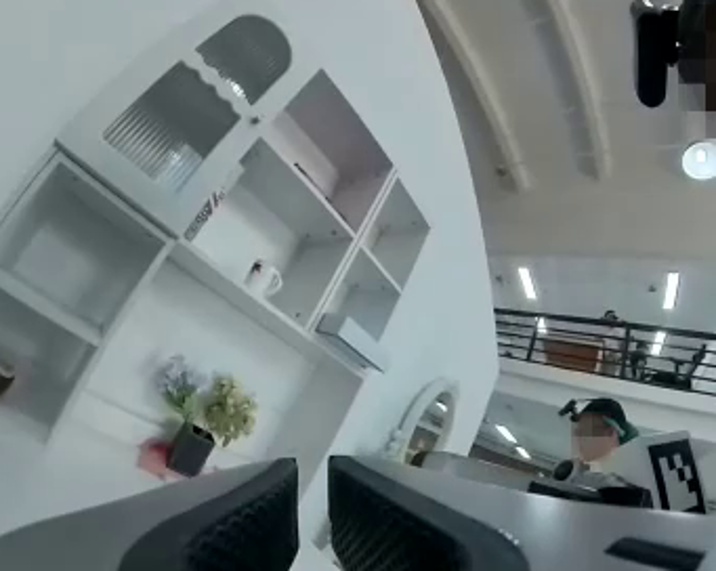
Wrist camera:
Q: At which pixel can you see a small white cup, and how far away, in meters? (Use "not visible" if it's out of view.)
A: (257,280), 0.78 m
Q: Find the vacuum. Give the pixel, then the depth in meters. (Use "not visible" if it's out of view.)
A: not visible
